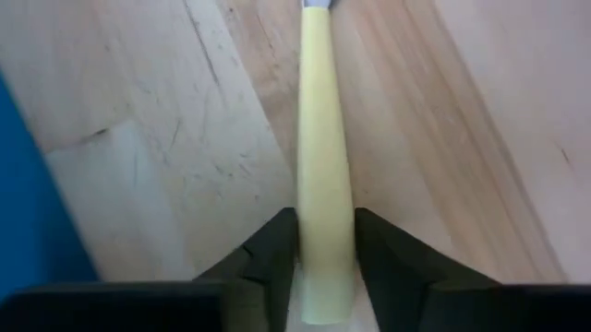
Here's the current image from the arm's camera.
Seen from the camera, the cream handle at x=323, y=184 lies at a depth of 3.5 in.
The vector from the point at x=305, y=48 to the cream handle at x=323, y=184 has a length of 1.7 in.
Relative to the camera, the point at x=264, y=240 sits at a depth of 3.1 in.
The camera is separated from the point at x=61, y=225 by 3.7 in.
